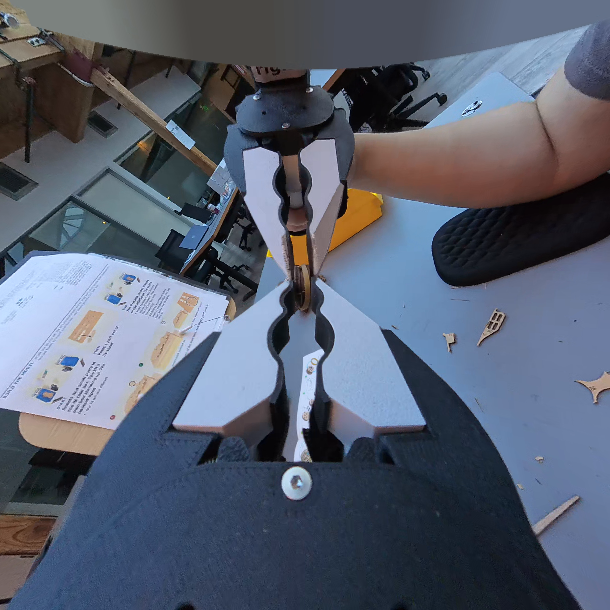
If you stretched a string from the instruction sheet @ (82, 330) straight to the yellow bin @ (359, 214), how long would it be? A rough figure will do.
56 centimeters.

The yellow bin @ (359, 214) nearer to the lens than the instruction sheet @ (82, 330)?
No.

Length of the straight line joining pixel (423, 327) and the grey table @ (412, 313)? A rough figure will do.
3 centimeters.

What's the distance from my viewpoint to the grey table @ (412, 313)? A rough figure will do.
38 centimeters.

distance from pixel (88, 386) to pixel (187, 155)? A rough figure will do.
501 centimeters.

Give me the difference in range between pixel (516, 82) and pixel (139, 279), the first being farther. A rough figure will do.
99 centimeters.

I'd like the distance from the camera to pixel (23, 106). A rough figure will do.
365 centimeters.

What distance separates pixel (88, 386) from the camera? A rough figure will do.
40 centimeters.

